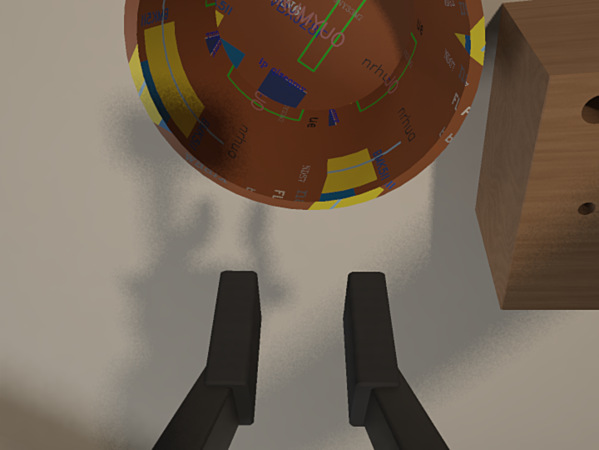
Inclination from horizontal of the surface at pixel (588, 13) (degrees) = 90
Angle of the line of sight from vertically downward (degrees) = 41
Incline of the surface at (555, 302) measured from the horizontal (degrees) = 0
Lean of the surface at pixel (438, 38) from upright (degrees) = 15
